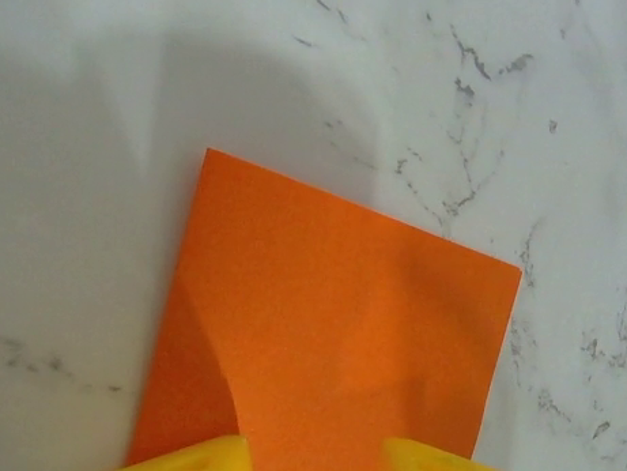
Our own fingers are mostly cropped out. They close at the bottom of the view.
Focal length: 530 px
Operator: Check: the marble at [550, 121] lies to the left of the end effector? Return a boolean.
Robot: false
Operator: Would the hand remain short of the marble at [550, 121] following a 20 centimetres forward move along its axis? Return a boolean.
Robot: false
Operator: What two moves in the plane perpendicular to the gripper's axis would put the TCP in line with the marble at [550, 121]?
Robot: right by 6.0 centimetres, up by 4.6 centimetres
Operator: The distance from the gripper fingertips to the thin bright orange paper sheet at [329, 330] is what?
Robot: 2.5 centimetres
